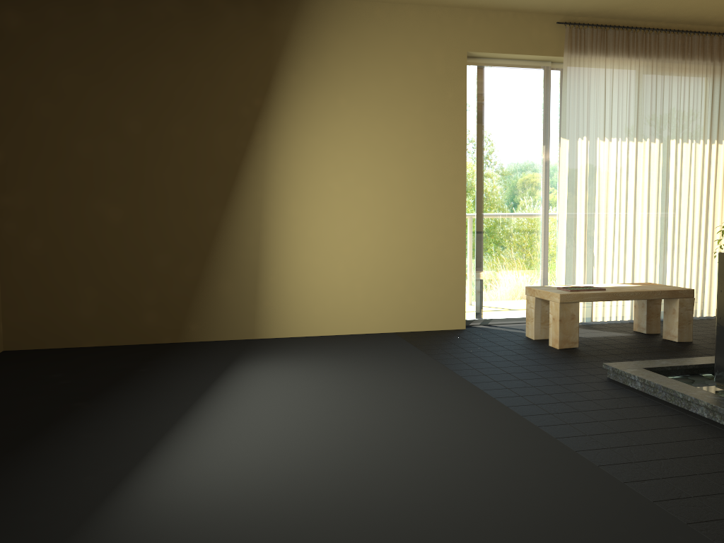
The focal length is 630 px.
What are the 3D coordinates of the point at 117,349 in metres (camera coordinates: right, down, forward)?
(-1.79, 0.64, 4.58)

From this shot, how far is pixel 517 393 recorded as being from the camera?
3.37 meters

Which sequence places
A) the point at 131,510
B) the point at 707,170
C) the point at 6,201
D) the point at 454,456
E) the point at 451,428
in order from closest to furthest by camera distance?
1. the point at 131,510
2. the point at 454,456
3. the point at 451,428
4. the point at 6,201
5. the point at 707,170

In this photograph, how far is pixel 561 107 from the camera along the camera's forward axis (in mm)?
5359

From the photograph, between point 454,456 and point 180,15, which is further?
point 180,15

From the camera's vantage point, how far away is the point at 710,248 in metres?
5.78

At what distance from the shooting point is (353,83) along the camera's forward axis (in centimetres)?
499

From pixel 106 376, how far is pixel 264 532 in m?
2.28

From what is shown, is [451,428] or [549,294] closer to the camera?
[451,428]

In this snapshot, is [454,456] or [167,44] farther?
[167,44]

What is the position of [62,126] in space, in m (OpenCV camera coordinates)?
(-2.17, -0.98, 4.54)

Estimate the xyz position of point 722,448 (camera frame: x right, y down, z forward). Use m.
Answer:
(1.47, 0.76, 2.55)

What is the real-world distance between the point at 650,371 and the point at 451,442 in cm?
151

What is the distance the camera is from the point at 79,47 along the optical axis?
14.9 ft

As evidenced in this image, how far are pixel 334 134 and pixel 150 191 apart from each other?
1482 mm

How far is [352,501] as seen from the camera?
2092 millimetres

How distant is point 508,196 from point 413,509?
12.9 feet

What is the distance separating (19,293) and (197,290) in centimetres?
125

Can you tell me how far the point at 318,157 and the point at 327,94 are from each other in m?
0.50

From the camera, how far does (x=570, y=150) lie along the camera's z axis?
5407 millimetres

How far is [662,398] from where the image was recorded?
3.23 metres

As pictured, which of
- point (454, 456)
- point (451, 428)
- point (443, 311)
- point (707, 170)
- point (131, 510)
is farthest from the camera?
point (707, 170)

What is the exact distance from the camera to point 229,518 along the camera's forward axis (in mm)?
1978
